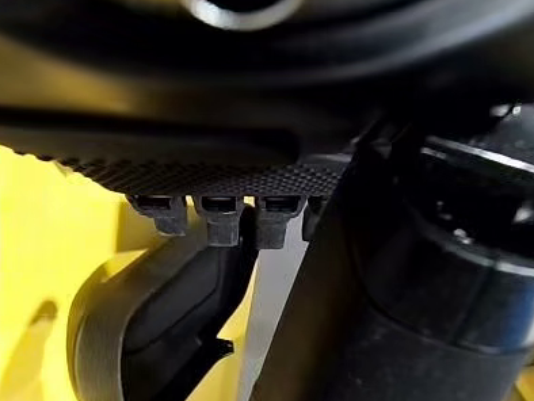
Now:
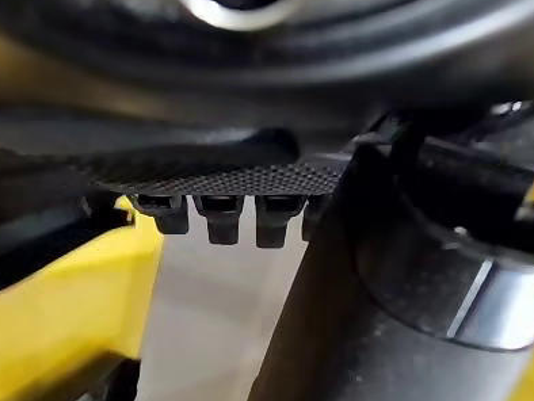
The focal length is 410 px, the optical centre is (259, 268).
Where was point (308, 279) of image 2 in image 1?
on the gripper
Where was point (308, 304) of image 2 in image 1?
on the gripper
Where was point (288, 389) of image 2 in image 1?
on the gripper
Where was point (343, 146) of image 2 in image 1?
on the gripper
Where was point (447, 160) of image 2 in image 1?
on the gripper
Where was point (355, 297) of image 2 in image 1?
on the gripper
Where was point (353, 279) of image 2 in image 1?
on the gripper
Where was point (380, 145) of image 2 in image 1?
on the gripper
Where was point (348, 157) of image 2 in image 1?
on the gripper
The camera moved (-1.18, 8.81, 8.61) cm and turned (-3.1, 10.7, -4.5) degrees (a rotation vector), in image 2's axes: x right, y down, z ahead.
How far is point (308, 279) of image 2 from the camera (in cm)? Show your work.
Same point in image 1: it moves with the camera, so can't triangulate
Estimated depth ≈ 7.5 cm
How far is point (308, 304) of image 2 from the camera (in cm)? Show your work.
Same point in image 1: it moves with the camera, so can't triangulate
Estimated depth ≈ 7.4 cm
